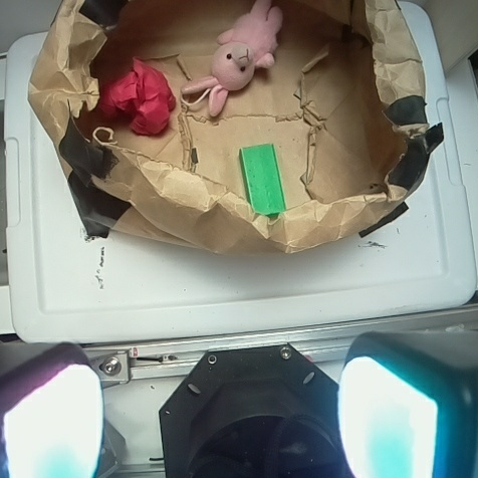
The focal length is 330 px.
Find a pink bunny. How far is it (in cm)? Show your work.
Position in the image: (248, 45)
Edge pixels: (218, 38), (252, 74)
Span in pixels = sqrt((252 - 218)^2 + (74 - 38)^2) = 50 px
Physical span: about 4.3 cm
Depth = focal length * physical span / span in pixels = 330 * 4.3 / 50 = 28.4 cm
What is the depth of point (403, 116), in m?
0.189
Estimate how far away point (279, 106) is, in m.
0.296
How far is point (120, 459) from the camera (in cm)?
26.5
